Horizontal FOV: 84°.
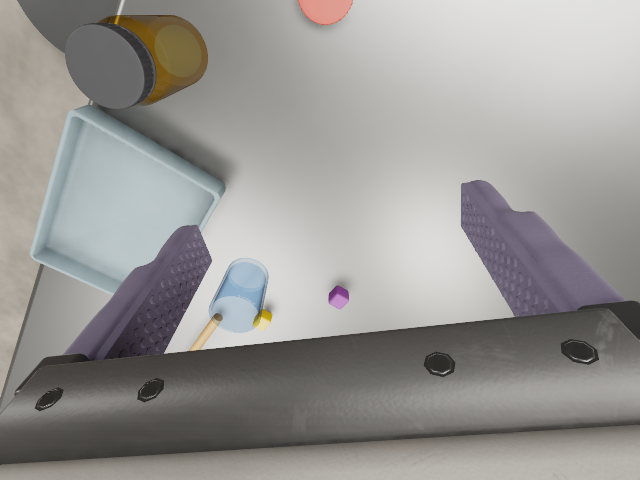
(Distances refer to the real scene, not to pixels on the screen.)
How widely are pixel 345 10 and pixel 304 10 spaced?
0.039 meters

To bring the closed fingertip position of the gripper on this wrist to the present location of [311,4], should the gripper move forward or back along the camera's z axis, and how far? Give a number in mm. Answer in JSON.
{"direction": "forward", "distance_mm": 183}

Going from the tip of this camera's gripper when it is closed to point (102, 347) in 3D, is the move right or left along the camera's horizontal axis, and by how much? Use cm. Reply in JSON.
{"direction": "left", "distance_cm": 6.2}

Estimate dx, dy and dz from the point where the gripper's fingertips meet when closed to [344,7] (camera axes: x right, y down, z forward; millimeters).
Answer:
(20, -213, 183)

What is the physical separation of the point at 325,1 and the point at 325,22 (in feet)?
0.055

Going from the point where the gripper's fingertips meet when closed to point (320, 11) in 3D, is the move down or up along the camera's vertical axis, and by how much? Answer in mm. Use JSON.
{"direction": "up", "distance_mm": 211}

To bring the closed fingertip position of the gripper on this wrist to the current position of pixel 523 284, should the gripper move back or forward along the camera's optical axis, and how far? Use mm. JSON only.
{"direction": "back", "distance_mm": 58}

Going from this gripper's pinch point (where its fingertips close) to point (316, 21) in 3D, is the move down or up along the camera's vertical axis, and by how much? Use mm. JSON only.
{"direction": "up", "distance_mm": 204}

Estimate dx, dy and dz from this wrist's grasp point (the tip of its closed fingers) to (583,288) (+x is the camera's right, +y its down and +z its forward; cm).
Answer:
(5.7, 1.8, -7.2)

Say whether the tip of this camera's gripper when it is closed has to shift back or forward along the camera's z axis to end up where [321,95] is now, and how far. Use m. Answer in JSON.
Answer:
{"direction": "forward", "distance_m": 0.241}

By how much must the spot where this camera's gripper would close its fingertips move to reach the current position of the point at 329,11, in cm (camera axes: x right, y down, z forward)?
(0.6, -21.1, 18.5)

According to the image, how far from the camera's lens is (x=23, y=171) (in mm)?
1393

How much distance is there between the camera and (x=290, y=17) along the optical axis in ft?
1.166

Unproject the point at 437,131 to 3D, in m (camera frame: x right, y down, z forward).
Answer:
(0.135, -0.125, 0.410)

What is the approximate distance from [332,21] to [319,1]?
2.0 centimetres

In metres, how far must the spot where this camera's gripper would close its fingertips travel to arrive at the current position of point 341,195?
0.310

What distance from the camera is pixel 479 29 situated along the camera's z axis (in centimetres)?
35.5

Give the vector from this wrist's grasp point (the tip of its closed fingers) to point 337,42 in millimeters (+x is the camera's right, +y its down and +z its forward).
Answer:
(15, -196, 213)

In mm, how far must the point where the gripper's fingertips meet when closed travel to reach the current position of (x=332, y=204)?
315

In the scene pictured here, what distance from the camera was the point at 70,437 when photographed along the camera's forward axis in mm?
59
